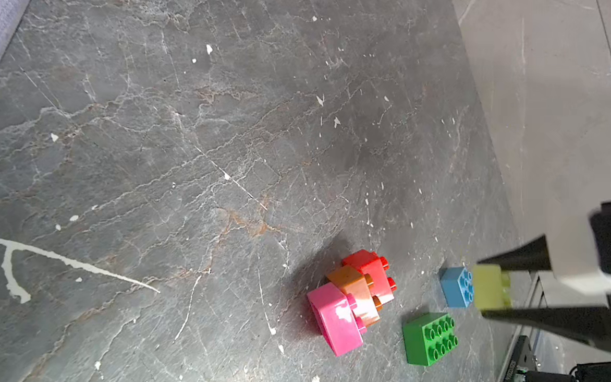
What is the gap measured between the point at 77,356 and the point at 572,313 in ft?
0.966

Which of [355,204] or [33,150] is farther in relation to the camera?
[355,204]

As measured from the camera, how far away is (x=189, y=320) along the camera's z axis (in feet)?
0.561

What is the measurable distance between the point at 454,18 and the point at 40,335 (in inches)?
29.41

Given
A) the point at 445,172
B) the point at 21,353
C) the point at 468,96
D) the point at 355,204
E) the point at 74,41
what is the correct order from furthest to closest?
the point at 468,96, the point at 445,172, the point at 355,204, the point at 74,41, the point at 21,353

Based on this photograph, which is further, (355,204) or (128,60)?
(355,204)

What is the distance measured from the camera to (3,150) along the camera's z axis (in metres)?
0.126

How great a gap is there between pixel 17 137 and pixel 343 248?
223 mm

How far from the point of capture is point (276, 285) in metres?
0.222

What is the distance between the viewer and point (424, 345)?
1.034 ft

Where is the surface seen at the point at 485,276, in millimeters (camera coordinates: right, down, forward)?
(138, 63, 291)

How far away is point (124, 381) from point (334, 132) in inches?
9.25

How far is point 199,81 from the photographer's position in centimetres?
20.9

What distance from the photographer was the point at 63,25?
0.507 feet

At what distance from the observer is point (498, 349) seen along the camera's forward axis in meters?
0.508

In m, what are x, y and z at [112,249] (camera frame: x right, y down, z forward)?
(-0.089, 0.025, 0.149)

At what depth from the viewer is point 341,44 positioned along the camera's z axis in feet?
1.152

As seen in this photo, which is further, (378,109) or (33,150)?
(378,109)

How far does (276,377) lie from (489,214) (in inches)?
20.21

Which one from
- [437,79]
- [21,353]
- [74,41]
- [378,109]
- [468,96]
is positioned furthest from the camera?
[468,96]

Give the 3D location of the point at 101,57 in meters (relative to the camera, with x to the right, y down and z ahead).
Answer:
(-0.101, -0.062, 0.166)

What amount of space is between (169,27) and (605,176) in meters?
0.772

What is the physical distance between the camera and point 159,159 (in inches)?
6.98
